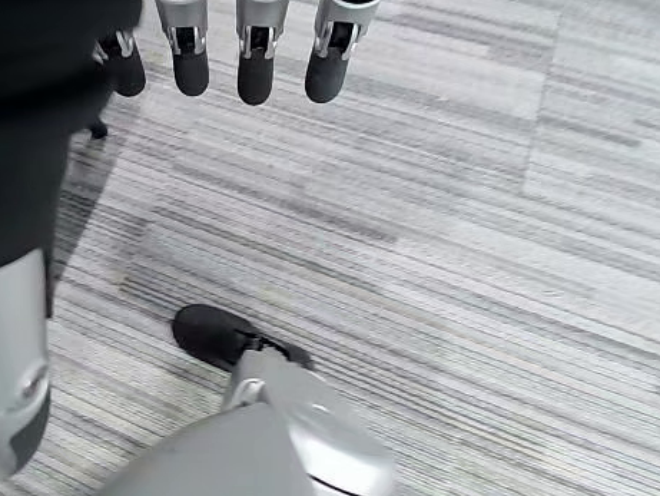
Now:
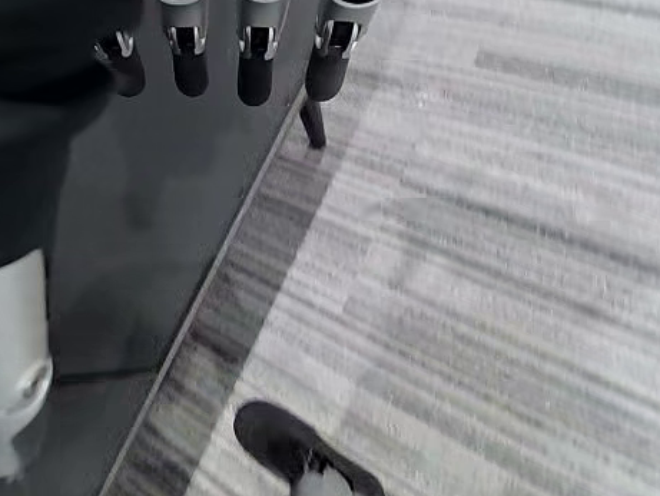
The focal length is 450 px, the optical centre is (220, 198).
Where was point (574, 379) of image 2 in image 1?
[303, 325]
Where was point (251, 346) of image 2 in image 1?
hidden
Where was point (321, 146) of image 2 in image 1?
[103, 136]
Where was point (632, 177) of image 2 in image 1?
[349, 152]
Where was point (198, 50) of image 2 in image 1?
on the gripper
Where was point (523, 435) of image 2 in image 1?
hidden
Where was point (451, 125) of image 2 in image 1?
[216, 112]
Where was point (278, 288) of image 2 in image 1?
[60, 277]
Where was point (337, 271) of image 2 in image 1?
[115, 254]
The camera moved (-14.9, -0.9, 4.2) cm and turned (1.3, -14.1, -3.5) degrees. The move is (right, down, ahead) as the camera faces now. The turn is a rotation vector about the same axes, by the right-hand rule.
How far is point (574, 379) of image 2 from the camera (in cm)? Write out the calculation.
In image 1: (303, 325)
Lens distortion: small
With the camera's turn undone = (303, 325) rotated by (-1.3, 14.1, 3.5) degrees = (417, 356)
Parallax in x = 417 - 574 = -157 px
Pixels from centre = 417 - 220 = 197 px
Depth = (focal length × move right - pixels from centre × move ahead) / parallax = (450 × (-14.9) - 197 × 4.2) / (-157) = (-6705 - 827.4) / (-157) = -7532.4 / (-157) = 48.0 cm
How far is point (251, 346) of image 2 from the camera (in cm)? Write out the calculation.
In image 1: hidden, so can't triangulate
Depth by eye ≈ 60.4 cm
